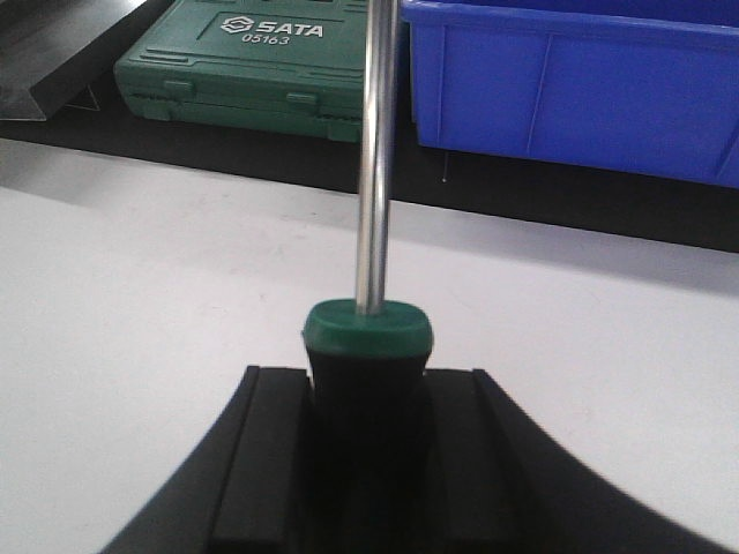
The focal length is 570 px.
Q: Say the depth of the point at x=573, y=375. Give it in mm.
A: 509 mm
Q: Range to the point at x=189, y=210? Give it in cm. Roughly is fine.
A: 68 cm
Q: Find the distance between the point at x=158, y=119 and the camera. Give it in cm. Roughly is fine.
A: 73 cm
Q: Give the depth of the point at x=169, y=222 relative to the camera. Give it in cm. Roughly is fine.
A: 67 cm
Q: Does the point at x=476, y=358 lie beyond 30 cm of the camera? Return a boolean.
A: true
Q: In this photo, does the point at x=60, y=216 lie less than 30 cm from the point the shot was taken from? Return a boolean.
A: false
